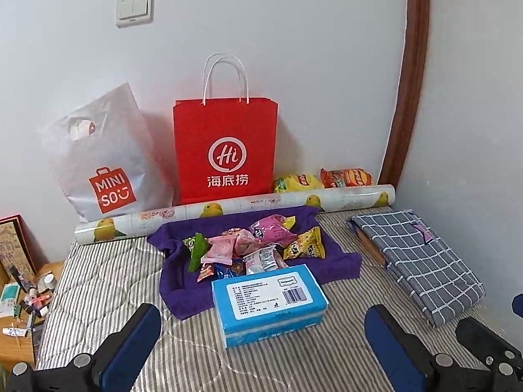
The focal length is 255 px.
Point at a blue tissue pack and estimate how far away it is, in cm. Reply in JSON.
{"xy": [269, 305], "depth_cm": 34.3}
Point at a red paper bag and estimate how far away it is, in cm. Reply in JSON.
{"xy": [226, 150], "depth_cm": 53.3}
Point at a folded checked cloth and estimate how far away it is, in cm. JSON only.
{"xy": [419, 259], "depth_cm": 48.8}
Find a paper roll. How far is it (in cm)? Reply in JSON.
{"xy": [226, 210], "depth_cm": 55.9}
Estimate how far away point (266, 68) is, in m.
0.536
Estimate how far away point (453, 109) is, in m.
0.513
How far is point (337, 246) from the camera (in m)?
0.495
